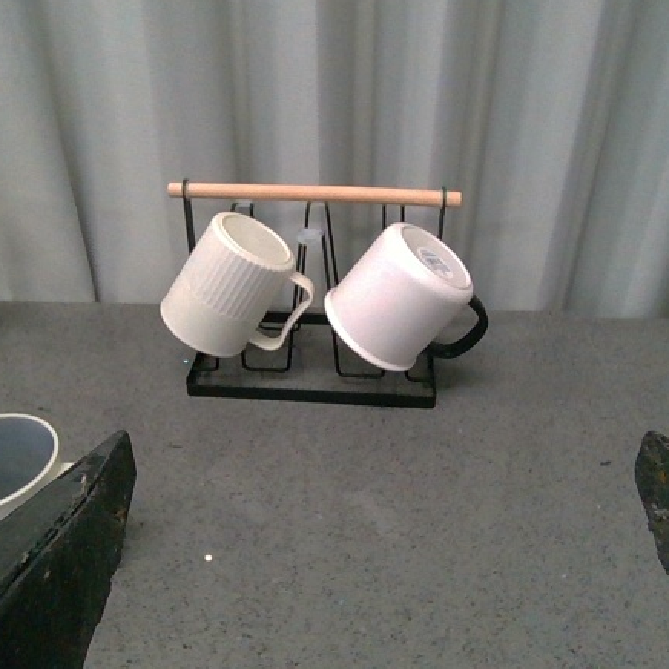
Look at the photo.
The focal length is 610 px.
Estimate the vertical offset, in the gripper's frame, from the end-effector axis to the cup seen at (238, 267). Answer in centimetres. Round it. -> down 14
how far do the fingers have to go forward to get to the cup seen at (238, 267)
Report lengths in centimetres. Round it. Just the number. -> 34
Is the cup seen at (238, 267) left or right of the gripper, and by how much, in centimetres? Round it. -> left 7
